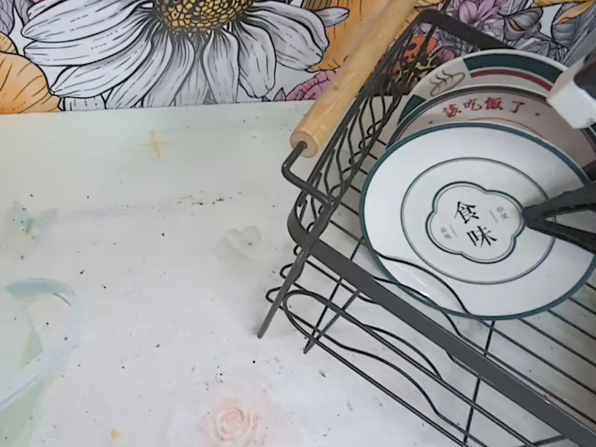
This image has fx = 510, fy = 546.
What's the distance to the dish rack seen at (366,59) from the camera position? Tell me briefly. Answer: Looks like 34.8 cm.
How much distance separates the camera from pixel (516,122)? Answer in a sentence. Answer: It's 46.0 cm away.
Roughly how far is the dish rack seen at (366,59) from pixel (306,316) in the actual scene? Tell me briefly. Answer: About 21.8 cm, straight-line.
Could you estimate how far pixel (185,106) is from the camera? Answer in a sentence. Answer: I'd say 56.7 cm.
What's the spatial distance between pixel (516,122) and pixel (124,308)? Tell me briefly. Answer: Roughly 35.8 cm in a straight line.
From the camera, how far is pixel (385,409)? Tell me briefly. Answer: Close to 44.5 cm.
